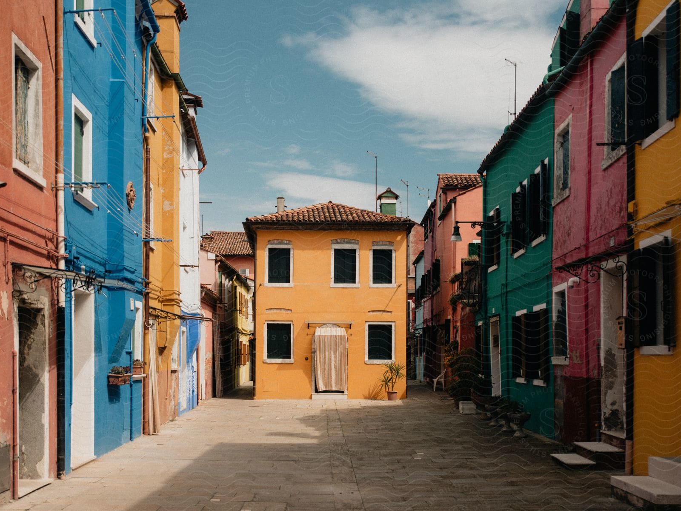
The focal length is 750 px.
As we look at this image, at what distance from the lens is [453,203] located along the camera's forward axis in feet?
85.7

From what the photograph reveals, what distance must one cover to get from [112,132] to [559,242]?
7.97 m

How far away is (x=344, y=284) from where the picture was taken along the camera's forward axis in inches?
1050

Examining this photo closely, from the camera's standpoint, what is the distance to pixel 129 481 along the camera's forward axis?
9556 millimetres

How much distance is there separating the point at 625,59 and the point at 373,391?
60.1ft

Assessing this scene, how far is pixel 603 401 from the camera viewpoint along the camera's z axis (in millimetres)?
10923

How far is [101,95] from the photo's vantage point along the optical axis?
39.2 ft

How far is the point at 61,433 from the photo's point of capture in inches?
376

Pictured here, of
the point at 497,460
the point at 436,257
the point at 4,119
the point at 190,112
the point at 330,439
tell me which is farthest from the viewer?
the point at 436,257

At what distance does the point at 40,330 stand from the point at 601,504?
21.9 feet

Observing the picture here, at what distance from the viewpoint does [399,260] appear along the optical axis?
26.8 meters

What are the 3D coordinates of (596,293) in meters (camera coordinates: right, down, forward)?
(3.83, 0.57, 11.32)

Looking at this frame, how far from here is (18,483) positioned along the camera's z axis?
28.2ft

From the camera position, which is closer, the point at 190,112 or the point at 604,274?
the point at 604,274

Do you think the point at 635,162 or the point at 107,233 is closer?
the point at 635,162

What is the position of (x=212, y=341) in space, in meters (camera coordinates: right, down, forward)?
(-5.08, 3.42, 29.75)

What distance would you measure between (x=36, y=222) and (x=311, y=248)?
59.5ft

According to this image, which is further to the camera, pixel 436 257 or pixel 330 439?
pixel 436 257

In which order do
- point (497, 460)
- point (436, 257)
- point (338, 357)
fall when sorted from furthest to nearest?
point (436, 257)
point (338, 357)
point (497, 460)

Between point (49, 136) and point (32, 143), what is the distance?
1.57 feet

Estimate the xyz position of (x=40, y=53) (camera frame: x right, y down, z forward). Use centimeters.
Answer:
(-360, -243, 896)

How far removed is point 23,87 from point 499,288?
1290 cm

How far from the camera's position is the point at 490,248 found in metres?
20.0
